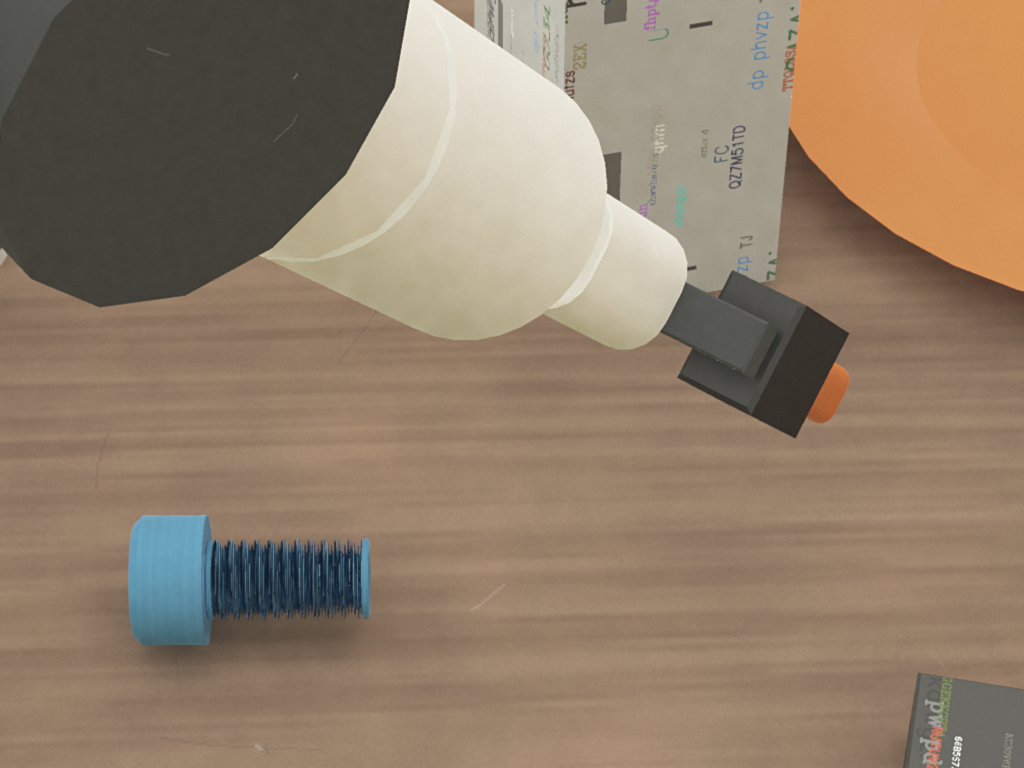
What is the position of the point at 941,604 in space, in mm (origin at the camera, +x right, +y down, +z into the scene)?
(105, 54, 734)

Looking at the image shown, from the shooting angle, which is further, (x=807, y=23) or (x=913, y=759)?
(x=807, y=23)

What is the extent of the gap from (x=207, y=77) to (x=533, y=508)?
1.213ft

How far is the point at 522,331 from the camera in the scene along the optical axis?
79.5cm

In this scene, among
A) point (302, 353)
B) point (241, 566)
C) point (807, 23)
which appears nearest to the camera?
point (241, 566)

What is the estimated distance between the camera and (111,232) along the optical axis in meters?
0.40

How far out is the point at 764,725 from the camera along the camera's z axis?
71.0 centimetres

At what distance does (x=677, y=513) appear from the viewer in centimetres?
75.3

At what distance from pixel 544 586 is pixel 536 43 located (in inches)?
5.42

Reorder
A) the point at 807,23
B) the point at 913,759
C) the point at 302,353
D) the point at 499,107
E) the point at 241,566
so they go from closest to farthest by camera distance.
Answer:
the point at 499,107
the point at 913,759
the point at 241,566
the point at 302,353
the point at 807,23

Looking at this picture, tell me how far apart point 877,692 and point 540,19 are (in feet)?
0.61

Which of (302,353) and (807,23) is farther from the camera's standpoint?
(807,23)

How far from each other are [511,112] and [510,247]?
0.078ft

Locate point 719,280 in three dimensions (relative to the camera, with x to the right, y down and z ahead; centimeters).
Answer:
(5.5, -2.8, 80.2)

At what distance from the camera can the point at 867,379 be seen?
0.78m

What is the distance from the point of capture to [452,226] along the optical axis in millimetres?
483

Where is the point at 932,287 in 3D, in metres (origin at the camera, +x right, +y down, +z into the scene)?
(0.113, -0.026, 0.806)

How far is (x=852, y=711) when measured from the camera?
0.71m

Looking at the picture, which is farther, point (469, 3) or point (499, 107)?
point (469, 3)

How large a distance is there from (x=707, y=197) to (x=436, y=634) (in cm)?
13.8

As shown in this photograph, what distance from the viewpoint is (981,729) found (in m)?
0.68

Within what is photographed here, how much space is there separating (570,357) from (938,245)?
102 millimetres

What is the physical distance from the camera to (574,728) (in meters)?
0.71
